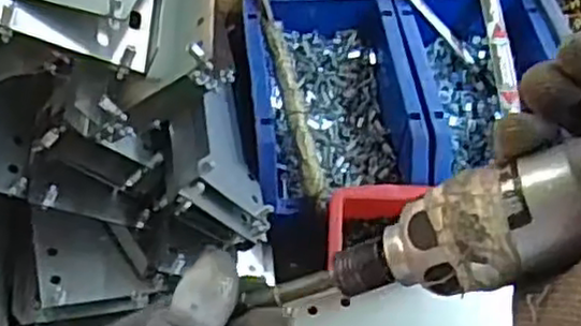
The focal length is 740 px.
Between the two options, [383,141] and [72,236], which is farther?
[383,141]

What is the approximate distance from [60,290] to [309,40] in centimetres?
24.1

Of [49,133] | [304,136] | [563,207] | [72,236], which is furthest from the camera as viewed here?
[304,136]

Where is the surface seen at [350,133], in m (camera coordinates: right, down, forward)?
(0.040, -0.019, 0.482)

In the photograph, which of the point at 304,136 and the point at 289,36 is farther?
the point at 289,36

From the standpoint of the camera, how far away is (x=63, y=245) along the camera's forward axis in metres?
0.391

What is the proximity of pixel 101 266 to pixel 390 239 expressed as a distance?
18.4 centimetres

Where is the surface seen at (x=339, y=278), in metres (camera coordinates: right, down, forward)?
(0.019, 0.044, 0.278)

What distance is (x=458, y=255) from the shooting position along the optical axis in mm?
243

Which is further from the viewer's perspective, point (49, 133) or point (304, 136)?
point (304, 136)

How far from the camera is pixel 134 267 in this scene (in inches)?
15.33

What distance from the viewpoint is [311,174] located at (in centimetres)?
42.7

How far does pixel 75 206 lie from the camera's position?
380 millimetres

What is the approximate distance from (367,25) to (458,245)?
0.984 ft

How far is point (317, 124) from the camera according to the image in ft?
1.590

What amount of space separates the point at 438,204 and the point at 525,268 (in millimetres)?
36

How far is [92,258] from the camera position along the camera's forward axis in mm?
391

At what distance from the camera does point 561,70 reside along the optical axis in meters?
0.245

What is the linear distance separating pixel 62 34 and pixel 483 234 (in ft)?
0.612

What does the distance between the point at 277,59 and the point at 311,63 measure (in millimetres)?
52

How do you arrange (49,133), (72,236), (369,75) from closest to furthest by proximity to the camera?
(49,133)
(72,236)
(369,75)

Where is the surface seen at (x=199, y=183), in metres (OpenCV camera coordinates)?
(-0.044, 0.010, 0.362)

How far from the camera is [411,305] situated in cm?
36.5
